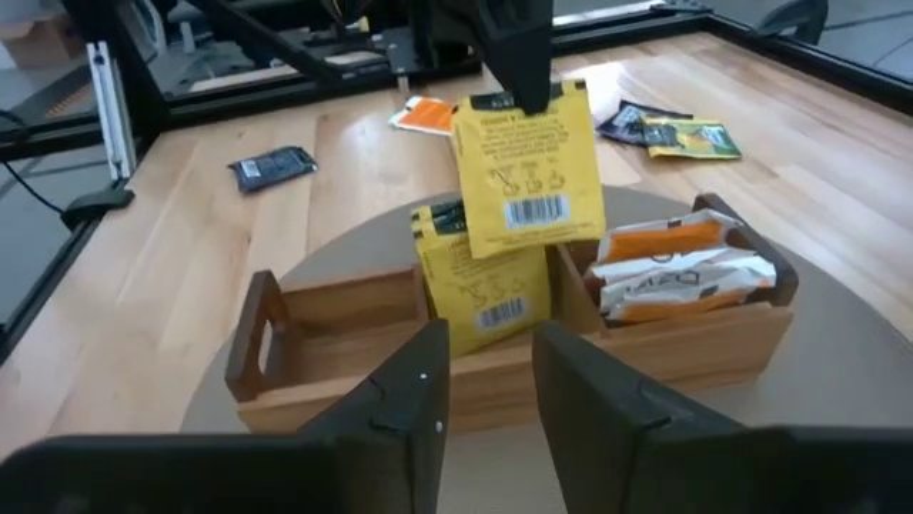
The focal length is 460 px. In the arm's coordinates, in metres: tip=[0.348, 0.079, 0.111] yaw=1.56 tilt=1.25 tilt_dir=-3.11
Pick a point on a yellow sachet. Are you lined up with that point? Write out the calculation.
Yellow sachet: at (521, 169)
Where the gripper would land if it went straight down: below the image
Error right in the image ≈ 0.018 m
Error up in the image ≈ 0.122 m
Image right, in the arm's axes = (cos(yaw), sin(yaw)) = (cos(1.56), sin(1.56)) = (0.011, 1.000)
Image up, in the arm's axes = (-sin(yaw), cos(yaw)) = (-1.000, 0.011)
Move = error right × image right + error up × image up = 0.018 × (0.011, 1.000) + 0.122 × (-1.000, 0.011) = (-0.122, 0.019) m
Goal = tip + move = (0.348, 0.079) + (-0.122, 0.019) = (0.226, 0.098) m
Length of the move = √((-0.122)² + 0.019²) = 0.123 m
Lined up (within 0.02 m)? 0.123 ≥ 0.02, so no
